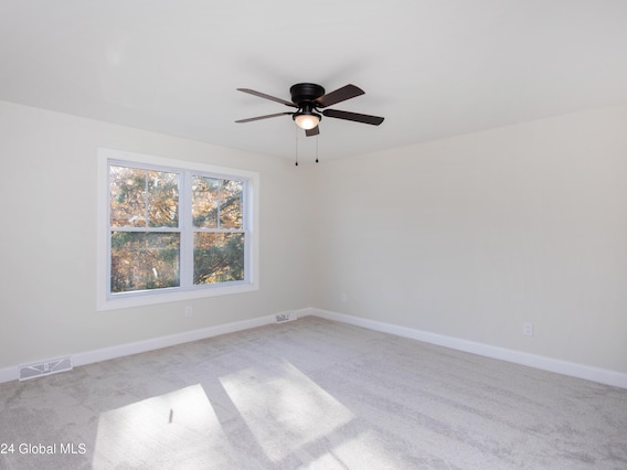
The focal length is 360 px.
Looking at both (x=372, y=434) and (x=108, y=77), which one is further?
(x=108, y=77)

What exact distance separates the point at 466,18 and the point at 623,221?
242cm

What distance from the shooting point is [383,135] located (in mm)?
4083

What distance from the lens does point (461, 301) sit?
4.02m

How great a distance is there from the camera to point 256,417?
253 cm

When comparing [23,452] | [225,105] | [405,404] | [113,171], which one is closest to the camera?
[23,452]

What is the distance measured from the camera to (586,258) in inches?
126

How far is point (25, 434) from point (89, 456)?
0.61 metres

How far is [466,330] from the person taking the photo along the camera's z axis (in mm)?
3970

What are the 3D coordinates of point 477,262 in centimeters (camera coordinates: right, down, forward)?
(184, 30, 391)

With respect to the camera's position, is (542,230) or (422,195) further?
(422,195)

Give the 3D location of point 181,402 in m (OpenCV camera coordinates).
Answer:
(-1.01, 1.29, 2.78)

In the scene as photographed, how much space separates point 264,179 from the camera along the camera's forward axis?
5178 mm

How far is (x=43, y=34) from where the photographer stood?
7.13ft

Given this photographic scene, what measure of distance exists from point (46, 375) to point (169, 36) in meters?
3.14

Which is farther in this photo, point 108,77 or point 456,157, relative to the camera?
point 456,157

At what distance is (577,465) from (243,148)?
14.7ft

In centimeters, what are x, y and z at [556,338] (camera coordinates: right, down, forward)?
(235, 99, 334)

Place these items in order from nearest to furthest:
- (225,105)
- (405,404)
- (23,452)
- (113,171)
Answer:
(23,452) < (405,404) < (225,105) < (113,171)

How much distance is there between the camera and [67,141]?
140 inches

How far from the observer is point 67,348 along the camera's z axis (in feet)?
11.6

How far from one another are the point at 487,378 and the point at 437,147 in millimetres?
2601

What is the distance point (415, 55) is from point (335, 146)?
2323mm
